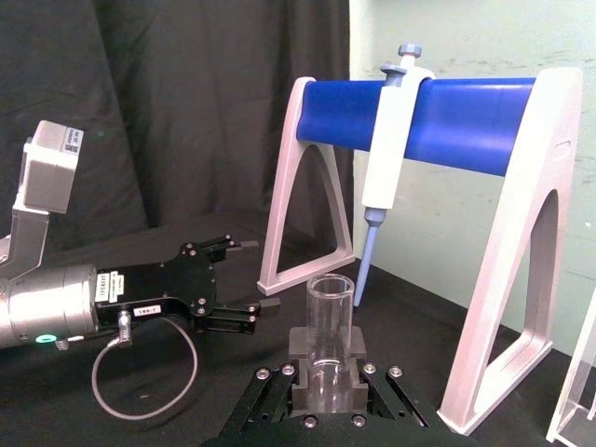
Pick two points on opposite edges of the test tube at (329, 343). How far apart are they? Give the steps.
True size: about 1.6 cm
Edge pixels: (307, 343), (349, 343)
Apparent size = 349 - 307 = 42 px
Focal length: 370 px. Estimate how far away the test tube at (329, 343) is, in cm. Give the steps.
Distance from the camera = focal length * true size / apparent size = 370 * 1.6 / 42 = 14.1 cm
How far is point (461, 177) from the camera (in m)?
0.726
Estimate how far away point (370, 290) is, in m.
0.511
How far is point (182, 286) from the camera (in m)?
0.319
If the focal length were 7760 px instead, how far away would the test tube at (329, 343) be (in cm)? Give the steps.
Distance from the camera = focal length * true size / apparent size = 7760 * 1.6 / 42 = 295.6 cm
